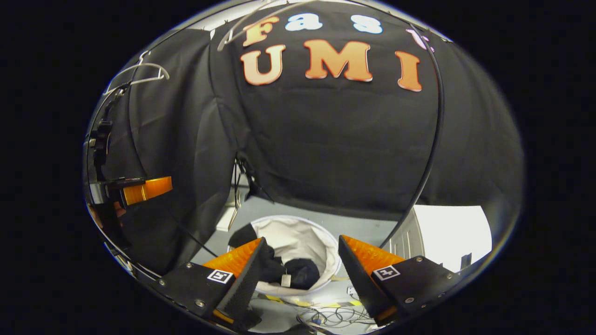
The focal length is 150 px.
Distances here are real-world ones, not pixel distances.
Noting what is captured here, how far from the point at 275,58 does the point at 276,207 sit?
1278mm

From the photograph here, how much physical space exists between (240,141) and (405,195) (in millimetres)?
1336

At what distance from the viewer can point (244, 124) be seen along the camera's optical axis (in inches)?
39.61

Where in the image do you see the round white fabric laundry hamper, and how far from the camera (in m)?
(321, 242), 0.566 m

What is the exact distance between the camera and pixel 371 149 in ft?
2.67

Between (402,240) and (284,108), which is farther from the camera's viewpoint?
(284,108)

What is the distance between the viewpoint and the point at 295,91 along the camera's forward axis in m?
0.76

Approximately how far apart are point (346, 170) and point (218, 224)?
118.9 cm

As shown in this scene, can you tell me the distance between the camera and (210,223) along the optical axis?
111.9 cm

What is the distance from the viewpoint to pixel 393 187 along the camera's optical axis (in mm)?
884

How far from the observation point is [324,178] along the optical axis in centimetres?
104.5

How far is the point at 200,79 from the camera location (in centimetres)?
70.3

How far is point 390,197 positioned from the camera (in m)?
0.93

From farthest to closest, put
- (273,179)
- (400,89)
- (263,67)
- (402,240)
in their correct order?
(273,179) > (263,67) > (400,89) > (402,240)

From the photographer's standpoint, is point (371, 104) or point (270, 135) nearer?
point (371, 104)

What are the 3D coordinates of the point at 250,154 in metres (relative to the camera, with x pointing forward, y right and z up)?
(1.141, -0.388, 0.151)

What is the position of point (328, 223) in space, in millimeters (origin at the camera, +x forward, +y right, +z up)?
(1073, 230, -463)

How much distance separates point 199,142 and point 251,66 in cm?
70.5
